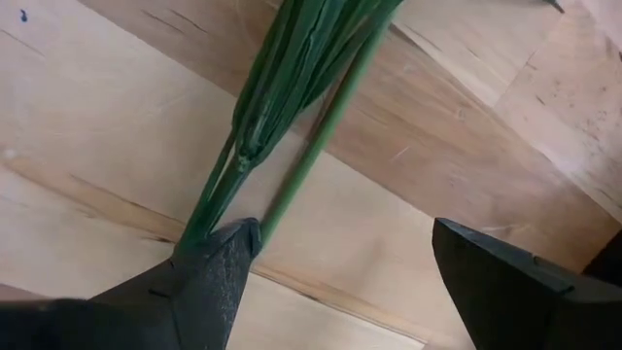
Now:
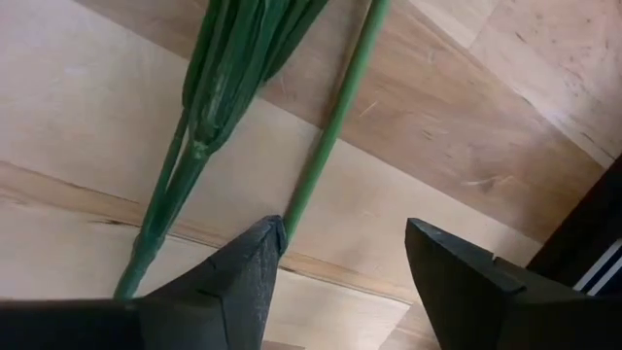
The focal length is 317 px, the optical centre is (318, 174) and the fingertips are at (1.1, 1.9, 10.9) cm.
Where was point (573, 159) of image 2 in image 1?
[590, 214]
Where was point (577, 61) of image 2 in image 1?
[594, 124]
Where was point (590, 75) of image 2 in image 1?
[606, 137]
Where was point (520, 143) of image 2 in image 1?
[538, 195]
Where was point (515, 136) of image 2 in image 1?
[533, 188]
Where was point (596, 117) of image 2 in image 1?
[612, 175]
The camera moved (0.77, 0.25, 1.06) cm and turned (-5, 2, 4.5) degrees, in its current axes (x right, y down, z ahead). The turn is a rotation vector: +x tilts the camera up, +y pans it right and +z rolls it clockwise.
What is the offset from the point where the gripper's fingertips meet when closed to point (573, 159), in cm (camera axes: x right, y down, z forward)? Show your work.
Same point in image 1: (590, 214)
Lens distortion: small
Without the rotation = (590, 214) rotated by (5, -2, -4.5) degrees = (571, 165)
Disparity in y = 165 - 159 = 6 px, too small to triangulate
Estimated depth ~ 14.5 cm
Right of the camera ~ 11.9 cm
Down from the camera ~ -0.7 cm
Offset = (right, down, depth) - fingertips = (11.9, -0.7, 14.5) - (1.1, 1.9, 10.9) = (10.8, -2.6, 3.6) cm
Between the fingers? no
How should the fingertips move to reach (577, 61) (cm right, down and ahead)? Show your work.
Same point in image 1: (594, 124)
Lens distortion: small
Without the rotation = (594, 124) rotated by (5, -2, -4.5) degrees = (575, 76)
Disparity in y = 76 - 61 = 15 px
Pixels from centre = 76 - 174 = -98 px
Depth = (focal length * move down - pixels from centre * move ahead) / disparity = (317 * 0.25 - (-98) * 1.06) / 15 = (79.25 - (-103.88)) / 15 = 183.13 / 15 = 12.2 cm
Right of the camera = (x - centre x) * depth / focal length = (577 - 318) * 12.2 / 317 = 10.0 cm
Down from the camera = (y - centre y) * depth / focal length = (61 - 174) * 12.2 / 317 = -4.3 cm
Offset = (right, down, depth) - fingertips = (10.0, -4.3, 12.2) - (1.1, 1.9, 10.9) = (8.9, -6.2, 1.3) cm
Between the fingers? no
